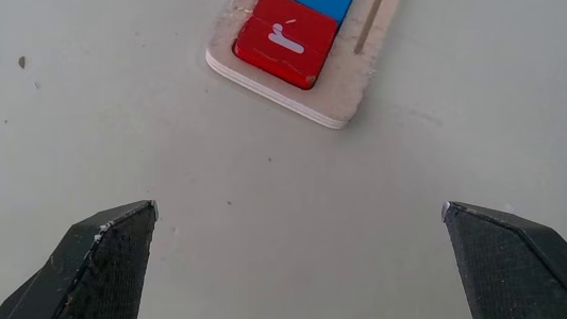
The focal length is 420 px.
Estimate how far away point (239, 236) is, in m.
0.137
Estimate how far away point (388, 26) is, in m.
0.172
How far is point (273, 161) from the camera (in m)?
0.147
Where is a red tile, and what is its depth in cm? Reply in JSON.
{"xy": [285, 39], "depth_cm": 15.8}
